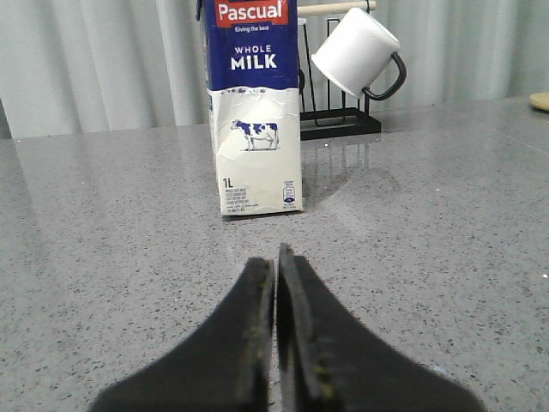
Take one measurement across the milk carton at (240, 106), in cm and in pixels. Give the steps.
Physical size: about 7.2 cm
Endpoints: (209, 109), (298, 103)
Apparent size = sqrt((298 - 209)^2 + (109 - 103)^2) = 89 px
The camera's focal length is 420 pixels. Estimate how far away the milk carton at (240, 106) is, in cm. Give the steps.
Depth = focal length * physical size / apparent size = 420 * 7.2 / 89 = 34.0 cm
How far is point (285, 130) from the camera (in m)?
0.347
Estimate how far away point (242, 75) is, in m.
0.331
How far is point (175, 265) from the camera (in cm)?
30.8
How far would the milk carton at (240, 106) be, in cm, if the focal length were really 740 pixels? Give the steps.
Depth = focal length * physical size / apparent size = 740 * 7.2 / 89 = 59.9 cm
